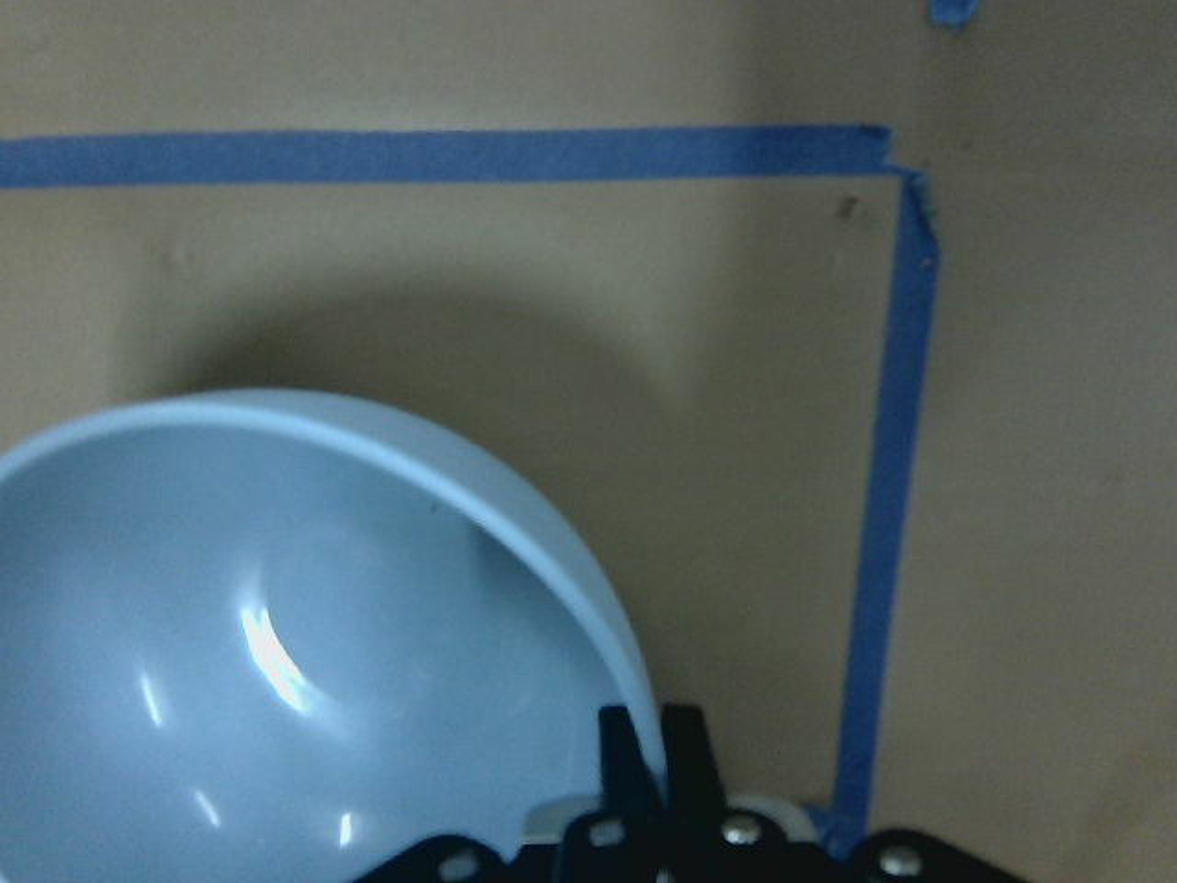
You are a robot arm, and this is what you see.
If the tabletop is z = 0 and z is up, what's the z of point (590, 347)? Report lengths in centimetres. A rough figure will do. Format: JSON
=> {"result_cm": 0}
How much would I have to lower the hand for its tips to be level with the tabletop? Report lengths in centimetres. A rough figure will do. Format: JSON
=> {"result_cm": 5}
